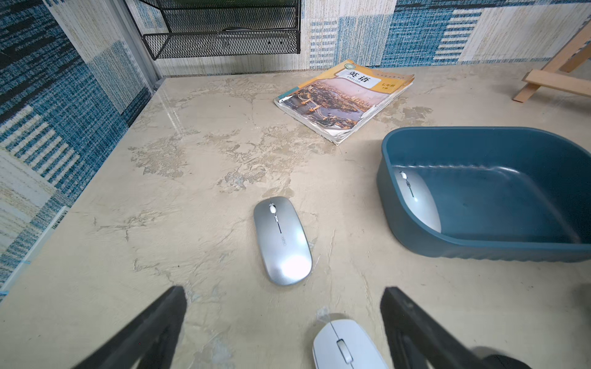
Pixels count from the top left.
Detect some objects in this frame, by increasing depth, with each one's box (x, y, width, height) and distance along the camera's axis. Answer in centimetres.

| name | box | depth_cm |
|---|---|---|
| white computer mouse | [313, 319, 75, 50] | 18.1 |
| silver computer mouse | [254, 196, 58, 89] | 23.8 |
| silver computer mouse | [396, 168, 45, 64] | 25.9 |

